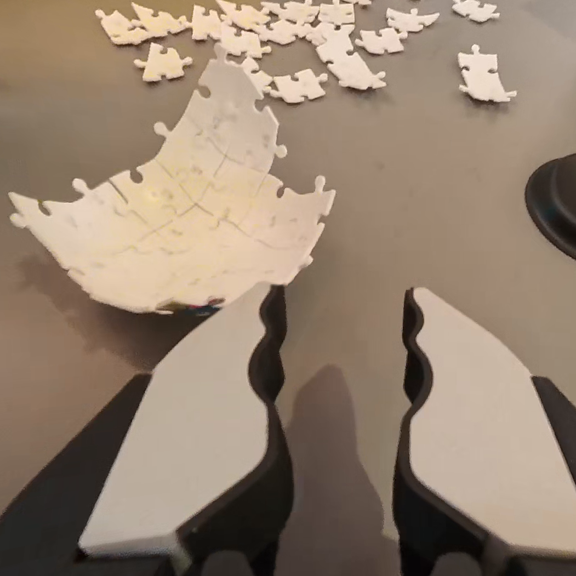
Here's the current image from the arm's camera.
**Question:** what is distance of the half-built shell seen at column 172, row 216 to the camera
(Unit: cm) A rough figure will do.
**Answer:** Roughly 22 centimetres from the viewpoint.

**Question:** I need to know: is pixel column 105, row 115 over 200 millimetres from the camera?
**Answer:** Yes.

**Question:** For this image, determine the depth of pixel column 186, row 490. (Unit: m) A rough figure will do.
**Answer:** The camera is 0.07 metres from pixel column 186, row 490.

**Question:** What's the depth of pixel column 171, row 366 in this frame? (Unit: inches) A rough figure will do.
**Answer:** Approximately 4 inches.

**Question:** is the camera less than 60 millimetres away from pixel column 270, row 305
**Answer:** No.

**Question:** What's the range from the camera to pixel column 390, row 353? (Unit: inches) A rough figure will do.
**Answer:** Maybe 7 inches.

